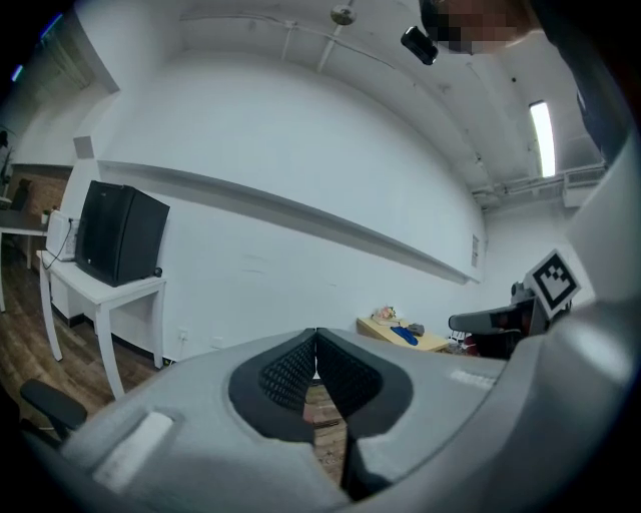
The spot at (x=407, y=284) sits 1.54 meters from the camera.
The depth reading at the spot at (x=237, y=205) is 0.98 meters.
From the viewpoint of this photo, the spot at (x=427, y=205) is 1.48 meters away.
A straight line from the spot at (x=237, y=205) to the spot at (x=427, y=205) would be 1.91 meters long.
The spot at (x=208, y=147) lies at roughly 0.75 meters from the camera.
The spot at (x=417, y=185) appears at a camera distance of 1.42 meters.
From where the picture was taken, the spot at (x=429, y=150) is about 1.59 meters away.
